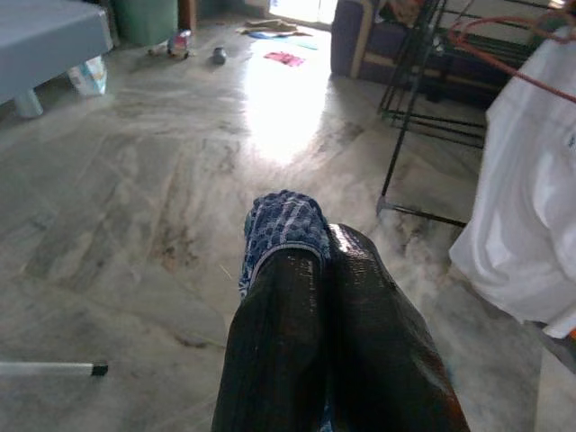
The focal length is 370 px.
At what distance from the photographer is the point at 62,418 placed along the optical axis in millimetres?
679

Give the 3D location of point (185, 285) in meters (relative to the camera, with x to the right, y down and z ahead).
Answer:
(-0.262, 0.172, 0.906)

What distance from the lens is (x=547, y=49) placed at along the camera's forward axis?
2.276 ft

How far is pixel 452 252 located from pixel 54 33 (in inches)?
38.27

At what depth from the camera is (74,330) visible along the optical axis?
802 mm

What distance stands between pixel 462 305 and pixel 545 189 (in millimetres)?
400

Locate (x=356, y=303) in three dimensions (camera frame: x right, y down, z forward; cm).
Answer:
(1.1, 1.5, 6.3)

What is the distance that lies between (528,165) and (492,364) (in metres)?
0.47

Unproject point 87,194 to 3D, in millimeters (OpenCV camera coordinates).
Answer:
(-608, -64, 1086)

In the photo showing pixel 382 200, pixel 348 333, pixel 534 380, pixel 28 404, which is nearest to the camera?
pixel 348 333

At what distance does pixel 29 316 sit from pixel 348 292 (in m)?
0.98

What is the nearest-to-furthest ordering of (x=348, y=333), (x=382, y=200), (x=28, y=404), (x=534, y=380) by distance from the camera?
(x=348, y=333), (x=28, y=404), (x=534, y=380), (x=382, y=200)

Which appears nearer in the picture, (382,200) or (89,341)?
(89,341)

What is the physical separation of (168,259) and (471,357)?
0.79 metres

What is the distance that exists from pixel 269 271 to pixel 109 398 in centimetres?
81.6

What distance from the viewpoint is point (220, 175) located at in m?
1.24

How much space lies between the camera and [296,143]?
1.46 m

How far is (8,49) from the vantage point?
0.28m

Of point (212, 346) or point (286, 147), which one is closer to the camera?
point (212, 346)

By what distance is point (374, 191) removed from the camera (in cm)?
129.8

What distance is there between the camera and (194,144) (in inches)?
53.51

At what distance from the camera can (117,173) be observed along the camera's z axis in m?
1.18
